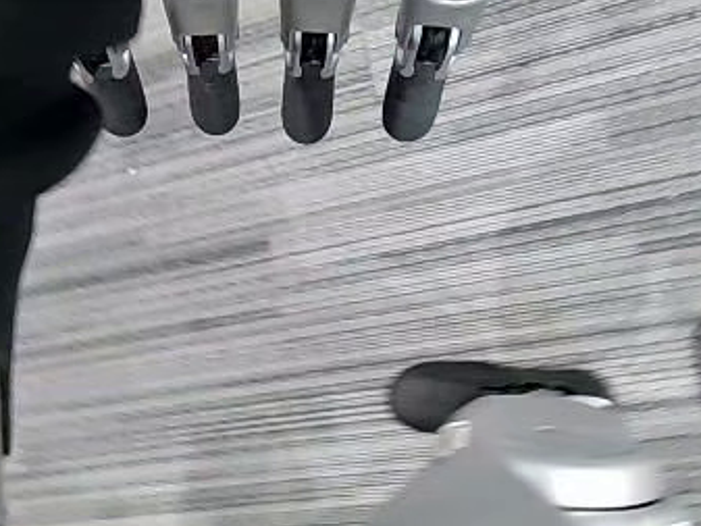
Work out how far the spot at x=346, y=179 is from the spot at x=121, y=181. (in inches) About 9.2 in
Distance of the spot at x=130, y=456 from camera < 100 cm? Yes
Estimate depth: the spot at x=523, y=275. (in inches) About 23.8 in
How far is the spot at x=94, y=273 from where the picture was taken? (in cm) About 66.3 cm
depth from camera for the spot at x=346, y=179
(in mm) About 625 mm
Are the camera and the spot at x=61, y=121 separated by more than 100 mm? No
